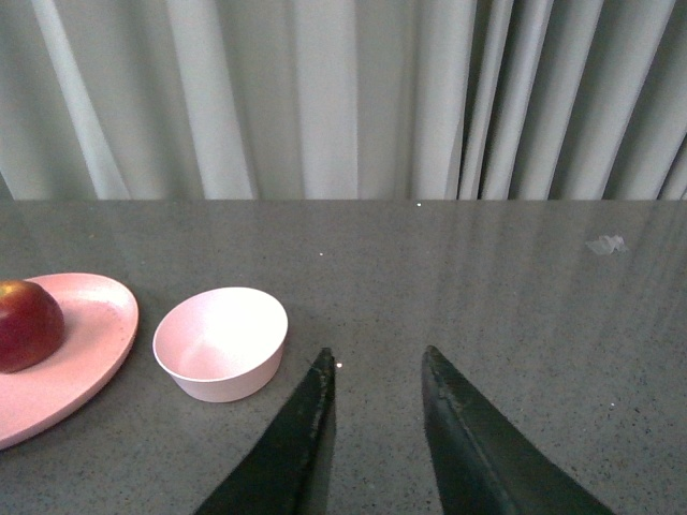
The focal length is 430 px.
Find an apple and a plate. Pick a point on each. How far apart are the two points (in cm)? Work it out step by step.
Apple: at (32, 319), depth ≈ 38.7 cm
Plate: at (41, 394), depth ≈ 37.4 cm
Difference across the image ≈ 6.7 cm
Depth difference = 38.7 - 37.4 = 1.3 cm
Total distance = sqrt(difference across the image^2 + depth difference^2) = sqrt(6.7^2 + 1.3^2) = 6.8 cm
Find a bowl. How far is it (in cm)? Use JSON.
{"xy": [218, 343], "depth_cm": 42.7}
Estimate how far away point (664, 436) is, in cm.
34.2
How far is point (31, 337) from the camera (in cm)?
38.6
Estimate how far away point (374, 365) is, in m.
0.408
